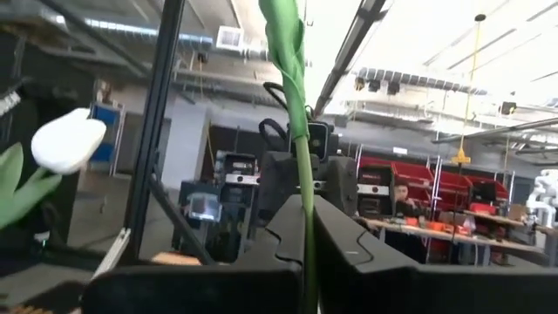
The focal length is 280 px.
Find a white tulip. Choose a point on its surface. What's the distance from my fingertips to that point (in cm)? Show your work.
Where the fingertips would meet: pixel (307, 206), depth ~ 10.9 cm
White tulip: pixel (66, 139), depth ~ 19.2 cm
Ahead = object depth - fingertip depth = 19.2 - 10.9 = 8.3 cm
Right of the fingertips ~ -15.7 cm
Down from the fingertips ~ -3.1 cm
Total distance = sqrt(ahead**2 + right**2 + down**2) = sqrt(8.3**2 + (-15.7)**2 + (-3.1)**2) = 18.0 cm
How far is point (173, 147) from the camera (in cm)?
464.3
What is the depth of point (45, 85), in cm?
57.8
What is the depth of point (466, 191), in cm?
397.1
